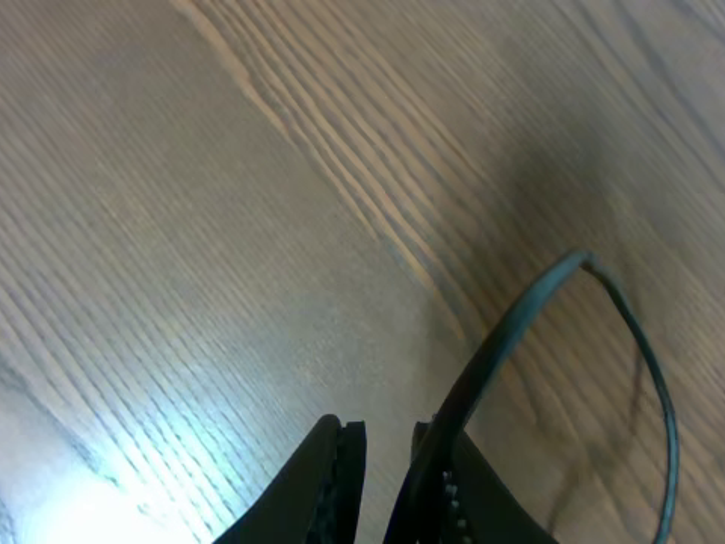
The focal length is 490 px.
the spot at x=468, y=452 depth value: 7.5 cm.
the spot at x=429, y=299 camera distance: 28.3 cm.
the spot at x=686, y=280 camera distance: 29.6 cm.
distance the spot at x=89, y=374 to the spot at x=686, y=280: 35.2 cm.
